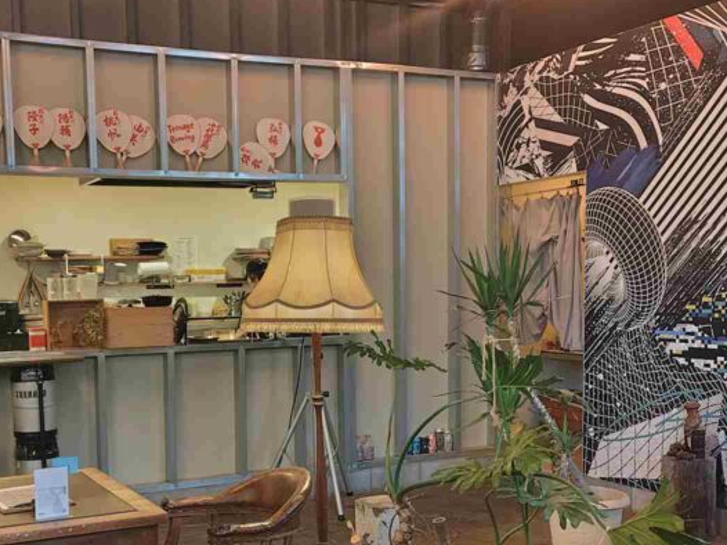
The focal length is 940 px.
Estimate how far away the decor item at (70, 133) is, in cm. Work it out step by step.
Endpoints: (68, 107), (68, 166)
True span ≈ 34.1 cm
Span in pixels = 166 − 107 = 59 px
Depth = focal length × true span ÷ span in pixels = 940 × 34.1 ÷ 59 = 543.3 cm
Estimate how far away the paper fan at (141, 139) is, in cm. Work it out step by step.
Endpoints: (137, 115), (133, 159)
True span ≈ 26.3 cm
Span in pixels = √((137 − 133)² + (159 − 115)²) = 44 px
Depth = focal length × true span ÷ span in pixels = 940 × 26.3 ÷ 44 = 561.9 cm
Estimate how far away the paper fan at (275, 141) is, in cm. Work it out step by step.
Endpoints: (274, 117), (274, 159)
True span ≈ 27.1 cm
Span in pixels = 159 − 117 = 42 px
Depth = focal length × true span ÷ span in pixels = 940 × 27.1 ÷ 42 = 606.5 cm
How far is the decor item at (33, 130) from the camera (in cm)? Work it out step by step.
Endpoints: (36, 105), (36, 162)
True span ≈ 32.7 cm
Span in pixels = 162 − 105 = 57 px
Depth = focal length × true span ÷ span in pixels = 940 × 32.7 ÷ 57 = 539.3 cm
